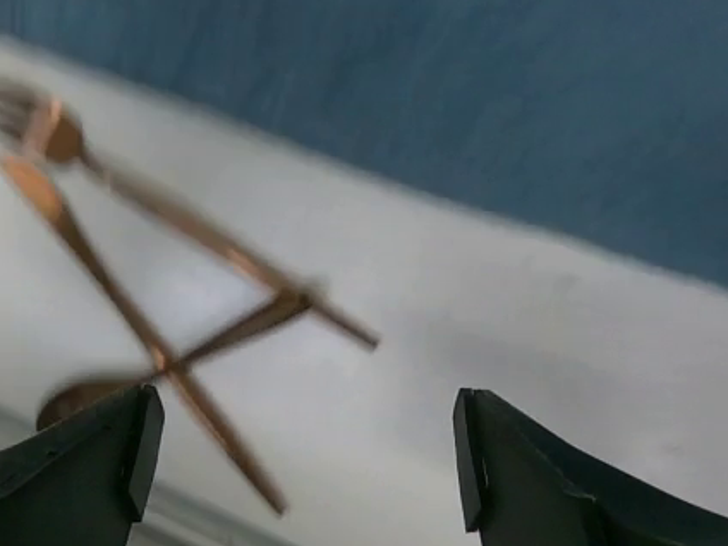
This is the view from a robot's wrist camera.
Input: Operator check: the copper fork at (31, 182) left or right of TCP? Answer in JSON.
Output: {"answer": "left"}
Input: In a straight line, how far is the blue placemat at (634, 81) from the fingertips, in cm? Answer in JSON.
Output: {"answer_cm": 16.1}
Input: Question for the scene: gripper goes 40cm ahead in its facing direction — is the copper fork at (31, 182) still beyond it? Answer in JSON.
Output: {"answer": false}
